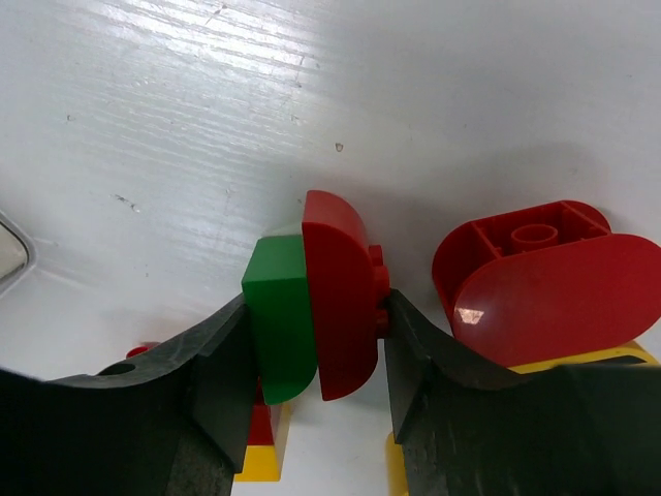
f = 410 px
does point (199,76) sit further than 27cm away from the lens
Options: No | Yes

No

How big is the depth gap between point (157,164) and point (202,481)?
Options: 5.2cm | 1.4cm | 2.7cm | 10.0cm

5.2cm

Let me know the depth of point (213,221).
Options: 14.3cm | 28.7cm | 7.1cm | 57.7cm

14.3cm

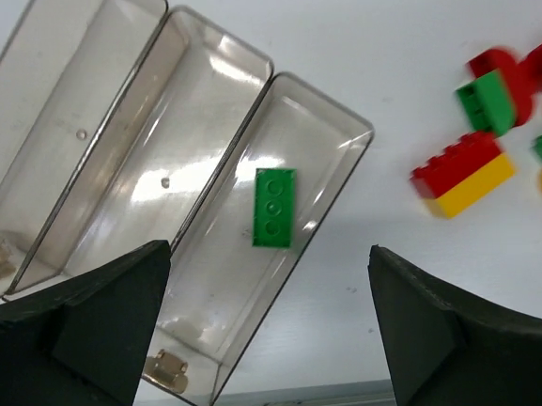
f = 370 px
does point (158,304) sit further than 6cm away from the lens
Options: Yes | No

Yes

How big is the depth gap between point (482,121) and point (410,265)?
Options: 39.5cm | 60.3cm | 17.0cm | 25.9cm

17.0cm

Let me know the depth of point (541,266).
Options: 15.6cm | 30.8cm | 60.7cm

30.8cm

